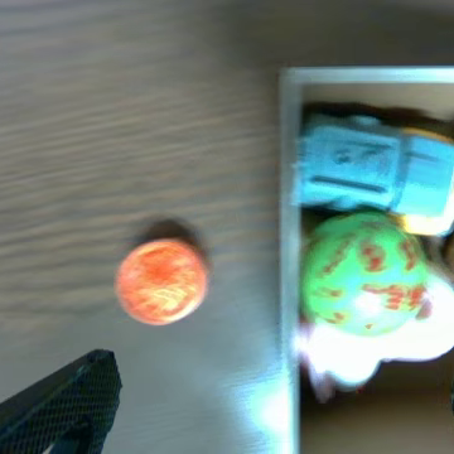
measured fingertip distance to the orange ridged plastic disc at (162, 279)	17.5 cm.
the green numbered ball at (366, 271) side-to-side offset	Right: 4.1 cm.
the green numbered ball at (366, 271) distance along gripper axis	8.9 cm.
